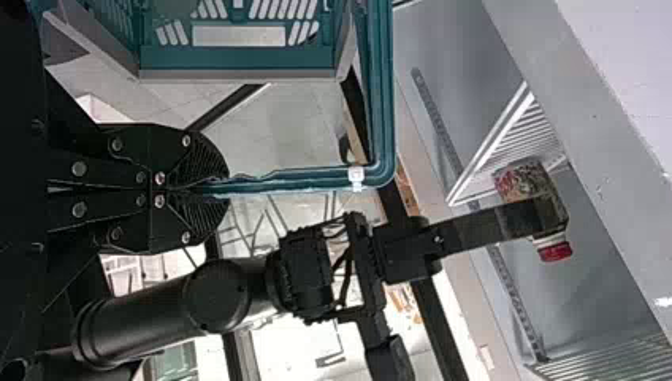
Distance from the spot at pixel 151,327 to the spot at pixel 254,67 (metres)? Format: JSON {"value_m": 0.291}
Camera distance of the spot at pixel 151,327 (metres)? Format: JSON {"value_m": 0.356}
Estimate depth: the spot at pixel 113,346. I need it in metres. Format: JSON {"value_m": 0.362}
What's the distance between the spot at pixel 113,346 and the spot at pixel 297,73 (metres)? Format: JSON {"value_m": 0.350}
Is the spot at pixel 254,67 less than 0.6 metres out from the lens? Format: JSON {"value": true}
